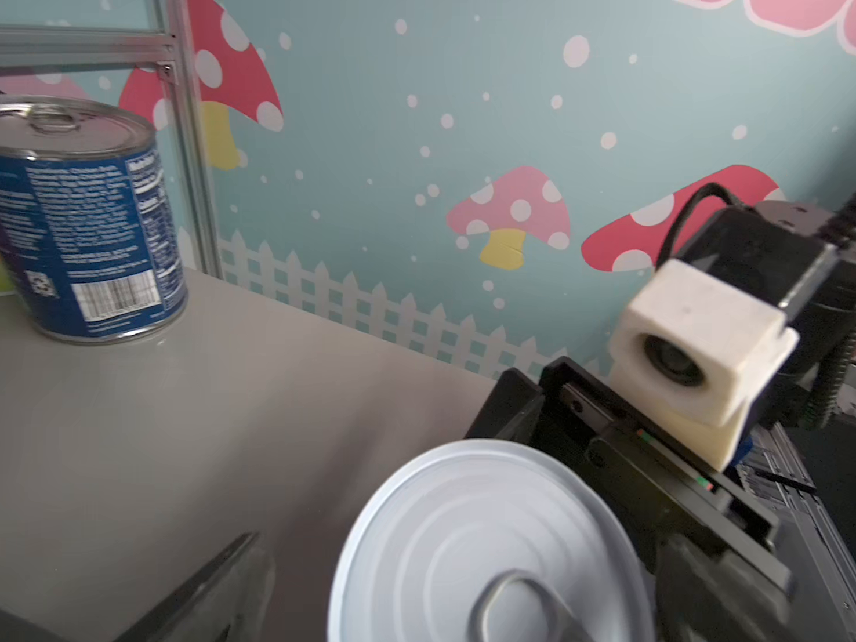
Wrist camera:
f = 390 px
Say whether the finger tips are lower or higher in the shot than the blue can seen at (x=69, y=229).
The finger tips are lower in the shot.
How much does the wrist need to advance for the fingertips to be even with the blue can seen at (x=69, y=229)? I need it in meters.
0.145 m.
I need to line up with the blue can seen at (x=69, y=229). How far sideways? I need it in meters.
Something like 0.200 m to the left.
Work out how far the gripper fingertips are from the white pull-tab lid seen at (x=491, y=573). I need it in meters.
About 0.011 m.
